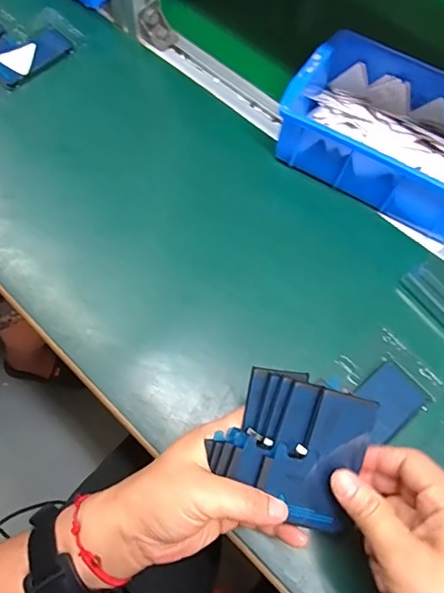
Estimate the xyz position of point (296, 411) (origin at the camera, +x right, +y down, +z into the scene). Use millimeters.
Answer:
(47, 74, 304)

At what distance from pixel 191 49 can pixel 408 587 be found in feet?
1.732

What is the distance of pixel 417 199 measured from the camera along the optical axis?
41.5 cm

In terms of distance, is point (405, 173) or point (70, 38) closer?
point (405, 173)

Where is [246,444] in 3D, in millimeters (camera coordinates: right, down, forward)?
(15, 93, 297)

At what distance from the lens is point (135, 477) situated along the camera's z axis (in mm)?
300

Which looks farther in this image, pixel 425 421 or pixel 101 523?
pixel 425 421

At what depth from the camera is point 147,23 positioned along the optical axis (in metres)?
0.511

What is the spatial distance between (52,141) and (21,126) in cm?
3.7

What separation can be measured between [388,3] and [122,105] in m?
0.456

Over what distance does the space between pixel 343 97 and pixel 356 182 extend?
3.89 inches

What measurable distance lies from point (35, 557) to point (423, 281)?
1.194 feet

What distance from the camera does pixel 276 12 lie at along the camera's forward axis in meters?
0.730

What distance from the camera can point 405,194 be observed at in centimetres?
41.8

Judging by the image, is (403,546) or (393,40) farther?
(393,40)

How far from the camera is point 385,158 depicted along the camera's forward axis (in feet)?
1.344

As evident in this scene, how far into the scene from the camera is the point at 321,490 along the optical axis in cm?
30.9

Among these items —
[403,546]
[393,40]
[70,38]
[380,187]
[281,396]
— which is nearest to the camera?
[403,546]

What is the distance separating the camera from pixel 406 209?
0.428m

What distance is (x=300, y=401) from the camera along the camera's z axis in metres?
0.304

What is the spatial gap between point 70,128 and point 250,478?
0.375m

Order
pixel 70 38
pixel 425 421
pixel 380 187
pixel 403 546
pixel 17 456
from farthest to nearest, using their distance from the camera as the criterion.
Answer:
pixel 17 456 > pixel 70 38 > pixel 380 187 > pixel 425 421 > pixel 403 546

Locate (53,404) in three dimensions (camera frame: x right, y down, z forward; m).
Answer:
(-0.391, 0.250, 1.055)
